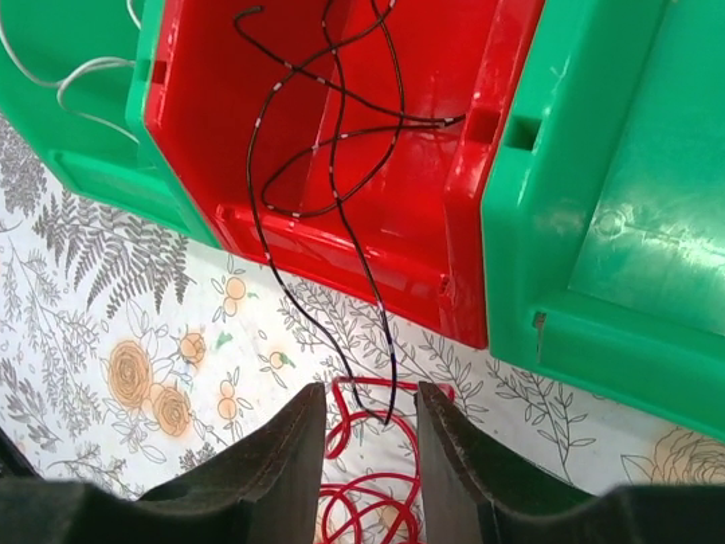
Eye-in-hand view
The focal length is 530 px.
Determine whether the red bin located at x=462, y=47 is positioned to the right of the gripper in the frame. Return a boolean.
True
How far forward along the tool axis does the red bin sit relative to the gripper's fingertips? (in meters) Round it. Digits only.
0.12
